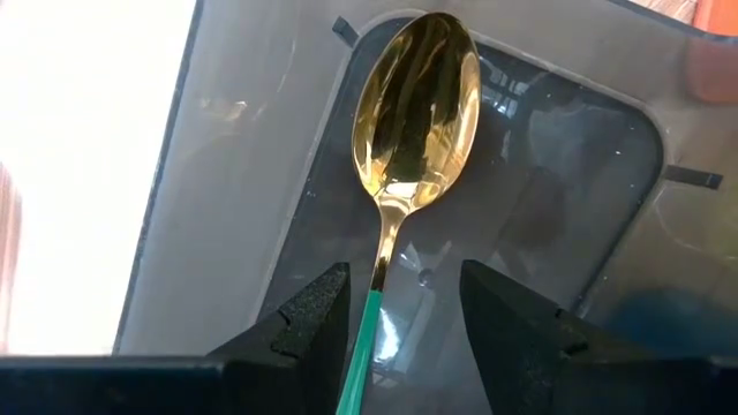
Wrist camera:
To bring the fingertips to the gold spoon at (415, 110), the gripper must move 0.1 in to the right, 1.8 in up and 1.0 in forward.
